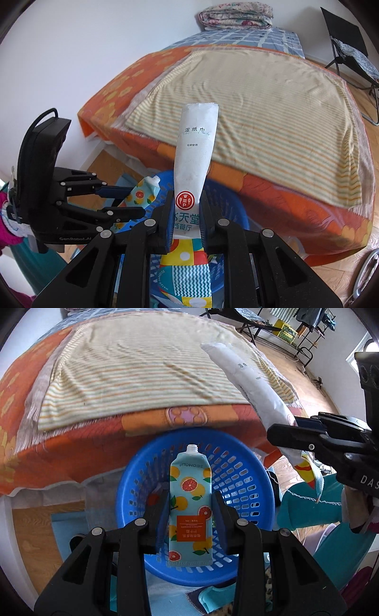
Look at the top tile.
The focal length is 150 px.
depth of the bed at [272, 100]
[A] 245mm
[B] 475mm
[A]

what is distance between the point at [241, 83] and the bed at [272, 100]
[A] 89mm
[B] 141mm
[A]

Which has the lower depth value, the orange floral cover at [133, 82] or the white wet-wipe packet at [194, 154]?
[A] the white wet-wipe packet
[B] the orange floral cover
[A]

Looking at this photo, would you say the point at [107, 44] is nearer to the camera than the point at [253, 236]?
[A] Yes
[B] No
[B]

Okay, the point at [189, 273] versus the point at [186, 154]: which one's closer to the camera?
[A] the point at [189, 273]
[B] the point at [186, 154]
[A]

